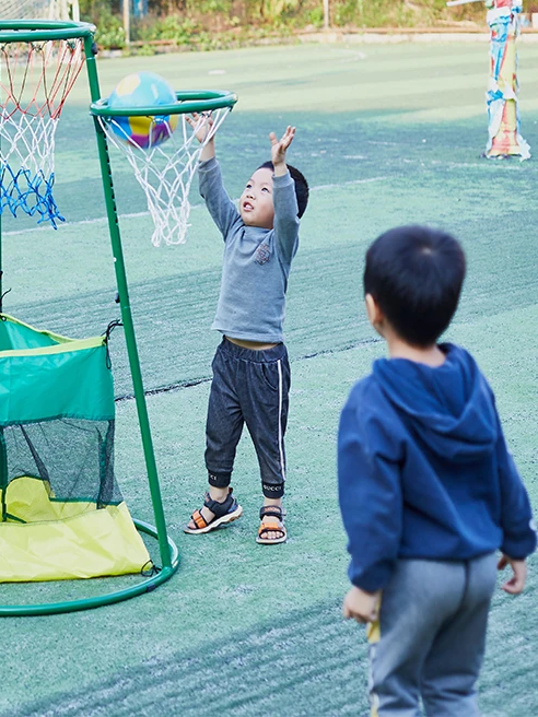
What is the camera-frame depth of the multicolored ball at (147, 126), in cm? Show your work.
Edge pixels: (144, 71), (145, 149)
Actual size across the view ≈ 22.7 cm
Size in pixels = √((145 − 144)² + (149 − 71)²) = 78 px
Focal length ≈ 1370 px
Depth = focal length × actual size / size in pixels = 1370 × 22.7 / 78 = 398.7 cm
